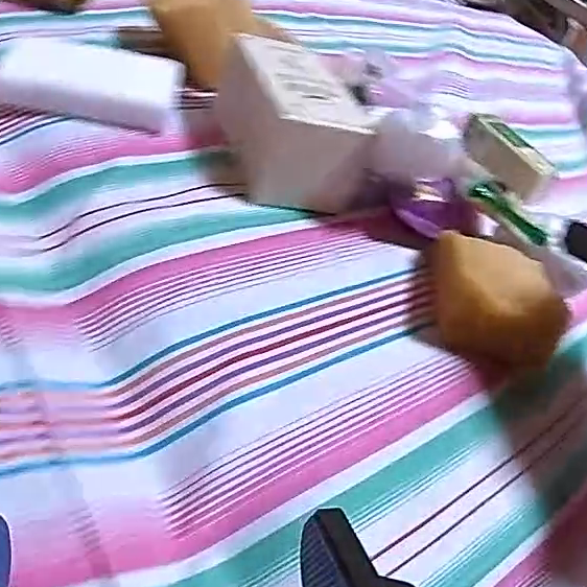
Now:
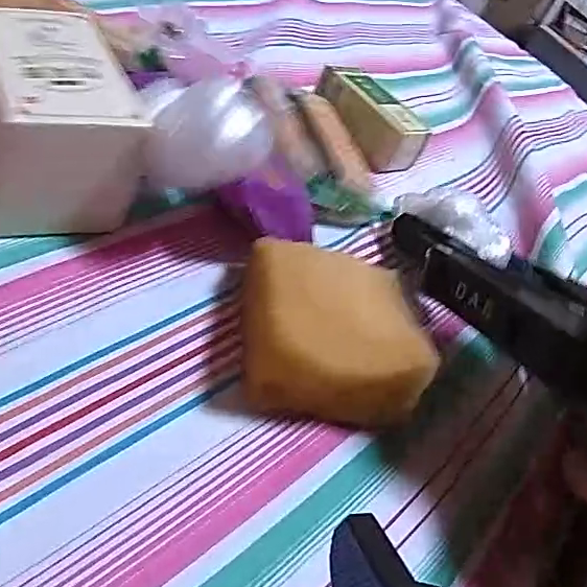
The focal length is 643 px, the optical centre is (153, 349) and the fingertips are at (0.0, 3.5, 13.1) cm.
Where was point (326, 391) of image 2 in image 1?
[497, 335]
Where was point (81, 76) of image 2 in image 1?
[325, 94]
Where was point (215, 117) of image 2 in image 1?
[416, 135]
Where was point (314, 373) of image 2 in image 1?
[490, 321]
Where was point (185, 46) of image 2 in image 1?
[383, 84]
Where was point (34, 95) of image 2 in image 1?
[297, 102]
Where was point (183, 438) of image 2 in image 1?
[395, 355]
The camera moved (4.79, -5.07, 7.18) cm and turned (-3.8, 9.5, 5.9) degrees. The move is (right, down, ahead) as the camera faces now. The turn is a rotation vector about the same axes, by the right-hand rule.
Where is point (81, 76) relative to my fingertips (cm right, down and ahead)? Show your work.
Match in image 1: (325, 94)
Lens distortion: too large to triangulate
Depth by eye ≈ 21.7 cm
Right of the camera ≈ -2.6 cm
Down from the camera ≈ -9.9 cm
From the fingertips = (right, down, depth) - fingertips = (-2.6, -9.9, 21.7) - (0.0, 3.5, 13.1) = (-2.6, -13.4, 8.6) cm
Is that point where the fingertips would close? no
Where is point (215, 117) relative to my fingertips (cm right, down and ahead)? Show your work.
Match in image 1: (416, 135)
Lens distortion: too large to triangulate
Depth by eye ≈ 21.0 cm
Right of the camera ≈ 2.1 cm
Down from the camera ≈ -8.0 cm
From the fingertips = (right, down, depth) - fingertips = (2.1, -8.0, 21.0) - (0.0, 3.5, 13.1) = (2.1, -11.5, 7.9) cm
Is that point where the fingertips would close? no
